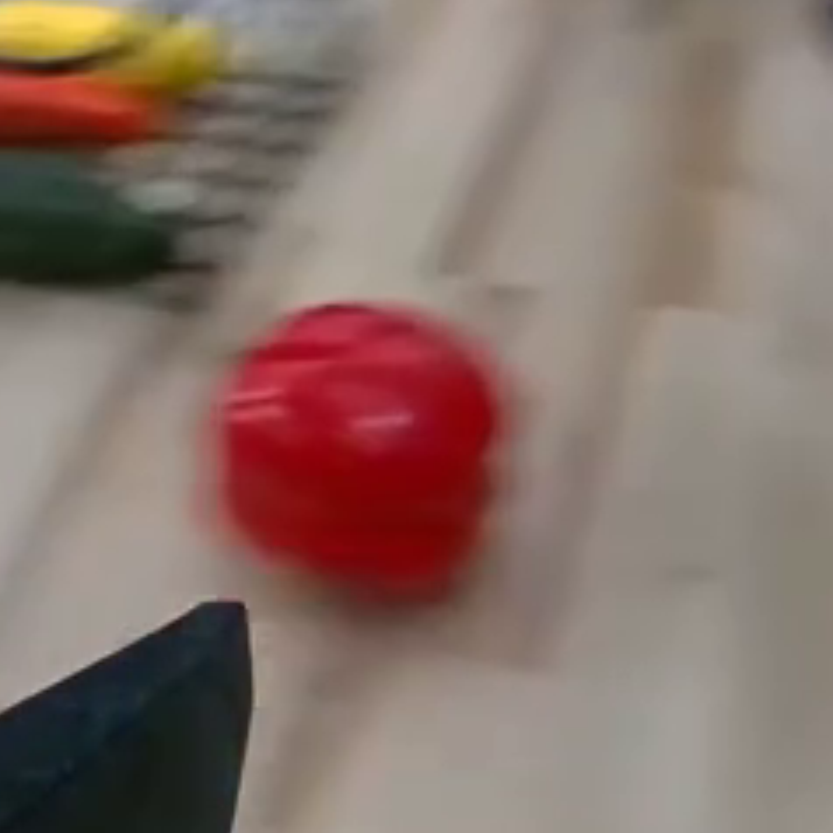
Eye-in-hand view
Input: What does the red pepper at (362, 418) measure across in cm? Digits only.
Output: 7.6
